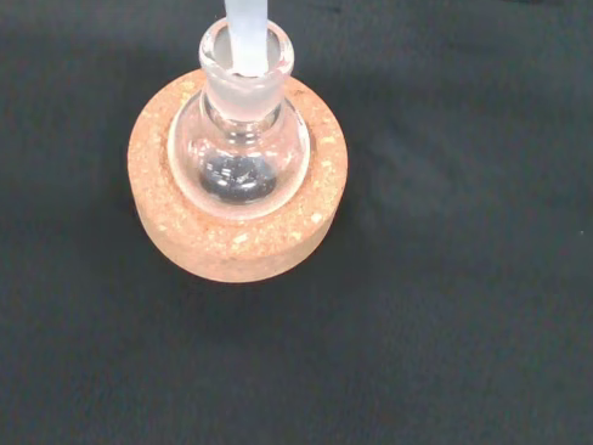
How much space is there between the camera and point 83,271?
27.3 cm

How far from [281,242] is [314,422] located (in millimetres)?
64

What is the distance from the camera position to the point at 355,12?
32.9 centimetres

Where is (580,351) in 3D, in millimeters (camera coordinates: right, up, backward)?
(106, -48, -280)

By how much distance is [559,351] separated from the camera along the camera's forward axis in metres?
0.28

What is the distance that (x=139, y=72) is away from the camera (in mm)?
306

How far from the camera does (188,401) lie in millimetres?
259

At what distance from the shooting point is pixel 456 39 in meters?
0.33

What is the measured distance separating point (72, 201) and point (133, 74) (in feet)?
0.20

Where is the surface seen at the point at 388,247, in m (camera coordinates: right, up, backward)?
(0.036, -0.010, -0.288)

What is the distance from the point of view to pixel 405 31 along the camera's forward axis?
0.33m

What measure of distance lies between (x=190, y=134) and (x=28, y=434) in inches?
4.44

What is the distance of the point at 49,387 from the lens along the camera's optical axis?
0.26 metres

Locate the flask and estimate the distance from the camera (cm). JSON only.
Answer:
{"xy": [239, 142], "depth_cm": 23.9}

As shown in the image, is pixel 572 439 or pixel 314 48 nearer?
pixel 572 439

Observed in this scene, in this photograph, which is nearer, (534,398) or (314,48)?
(534,398)

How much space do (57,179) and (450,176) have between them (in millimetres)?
155

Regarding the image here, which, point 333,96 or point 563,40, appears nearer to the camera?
point 333,96
